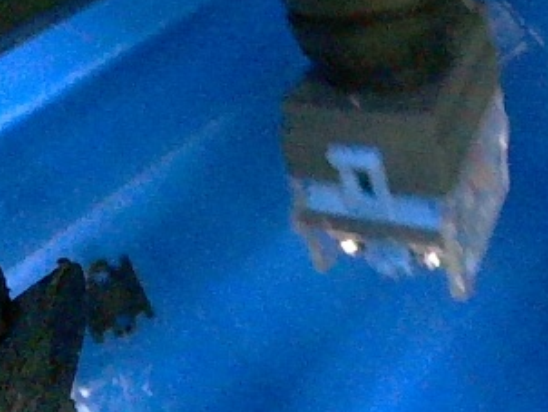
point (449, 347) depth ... 40 centimetres
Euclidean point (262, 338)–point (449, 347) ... 11 centimetres
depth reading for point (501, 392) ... 40 centimetres
